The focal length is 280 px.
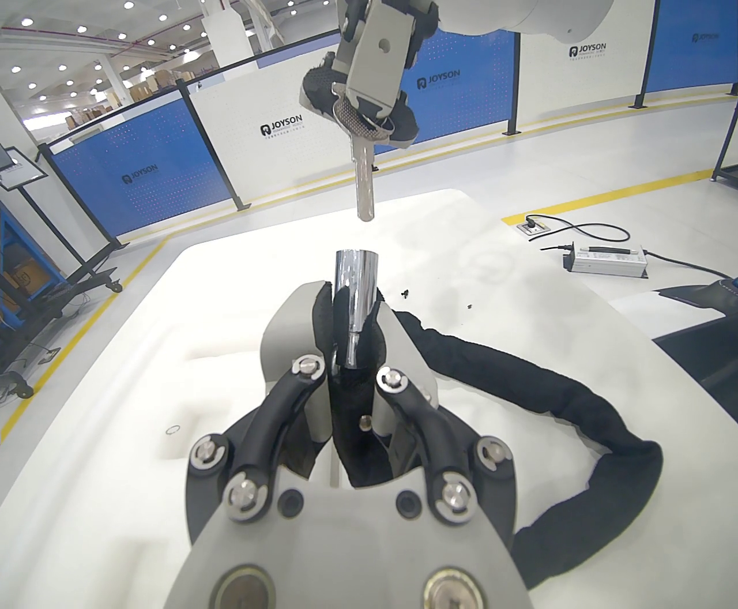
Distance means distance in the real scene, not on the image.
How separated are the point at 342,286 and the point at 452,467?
0.082 m

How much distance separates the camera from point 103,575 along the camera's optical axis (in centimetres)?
13.6

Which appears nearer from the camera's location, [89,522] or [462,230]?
[89,522]

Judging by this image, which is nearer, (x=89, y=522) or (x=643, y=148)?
(x=89, y=522)

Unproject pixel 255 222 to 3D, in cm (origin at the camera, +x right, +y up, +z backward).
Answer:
(-90.1, 81.0, -254.5)

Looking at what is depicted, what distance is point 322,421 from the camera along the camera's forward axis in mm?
95

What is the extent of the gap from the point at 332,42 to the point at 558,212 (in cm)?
229.2

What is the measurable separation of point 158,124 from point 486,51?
9.881 ft

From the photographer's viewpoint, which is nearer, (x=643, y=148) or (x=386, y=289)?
(x=386, y=289)

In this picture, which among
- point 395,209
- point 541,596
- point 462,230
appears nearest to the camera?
point 541,596

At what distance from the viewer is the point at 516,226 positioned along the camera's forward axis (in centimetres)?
150.6

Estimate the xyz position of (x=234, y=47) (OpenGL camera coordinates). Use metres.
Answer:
(-1.381, 3.063, -3.010)

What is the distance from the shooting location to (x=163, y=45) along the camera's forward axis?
3355mm

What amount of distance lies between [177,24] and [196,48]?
1.258ft

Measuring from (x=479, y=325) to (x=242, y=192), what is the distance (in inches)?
126.01

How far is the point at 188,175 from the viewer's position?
2713 mm

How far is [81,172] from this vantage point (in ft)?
8.375

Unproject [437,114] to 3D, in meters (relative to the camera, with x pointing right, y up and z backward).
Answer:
(0.820, 1.880, -2.586)

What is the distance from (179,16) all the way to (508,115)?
4216 millimetres

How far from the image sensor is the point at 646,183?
4.991 feet

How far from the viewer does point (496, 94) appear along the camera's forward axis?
2.503 metres

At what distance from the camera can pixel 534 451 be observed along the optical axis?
0.568 feet

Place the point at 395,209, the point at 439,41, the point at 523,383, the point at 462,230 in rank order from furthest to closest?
the point at 439,41 → the point at 395,209 → the point at 462,230 → the point at 523,383
